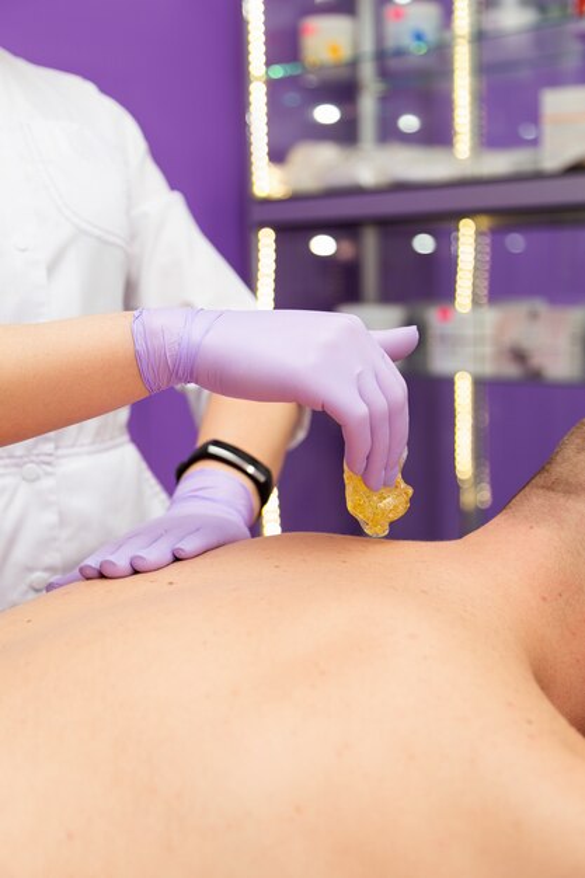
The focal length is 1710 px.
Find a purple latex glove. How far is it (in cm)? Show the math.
Pixel: (292, 370)
Endpoints: (135, 320), (407, 407)
Span in pixels = √((407 - 135)² + (407 - 320)²) = 286 px
True span ≈ 19.3 cm
Distance from the camera = focal length × true span / span in pixels = 1710 × 19.3 / 286 = 115.4 cm
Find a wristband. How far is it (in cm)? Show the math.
Pixel: (233, 462)
Endpoints: (195, 450), (272, 480)
Span in pixels = √((272 - 195)² + (480 - 450)²) = 83 px
True span ≈ 6.5 cm
Distance from the camera = focal length × true span / span in pixels = 1710 × 6.5 / 83 = 133.9 cm
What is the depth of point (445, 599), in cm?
106.9
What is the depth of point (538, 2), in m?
1.974
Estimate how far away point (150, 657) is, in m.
1.022
